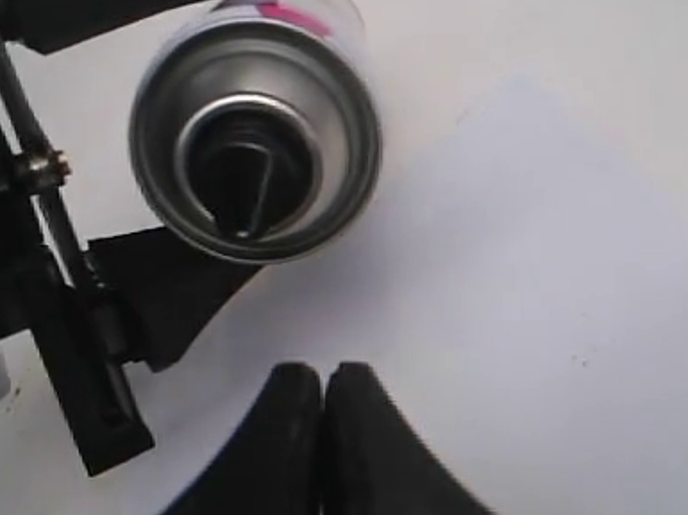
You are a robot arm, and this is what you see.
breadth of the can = 2.4 inches
